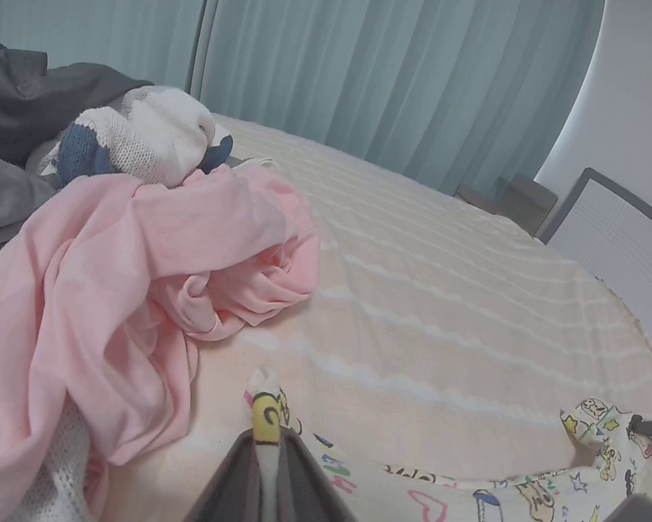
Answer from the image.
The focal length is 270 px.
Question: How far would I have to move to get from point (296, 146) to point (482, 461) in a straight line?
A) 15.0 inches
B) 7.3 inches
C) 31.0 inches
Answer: C

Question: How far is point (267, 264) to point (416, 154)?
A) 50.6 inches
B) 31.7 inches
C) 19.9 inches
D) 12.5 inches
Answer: A

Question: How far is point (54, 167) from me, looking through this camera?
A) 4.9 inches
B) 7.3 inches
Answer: A

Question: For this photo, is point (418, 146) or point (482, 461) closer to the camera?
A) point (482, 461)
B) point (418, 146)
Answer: A

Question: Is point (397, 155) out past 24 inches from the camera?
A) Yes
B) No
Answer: A

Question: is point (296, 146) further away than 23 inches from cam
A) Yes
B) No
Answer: A

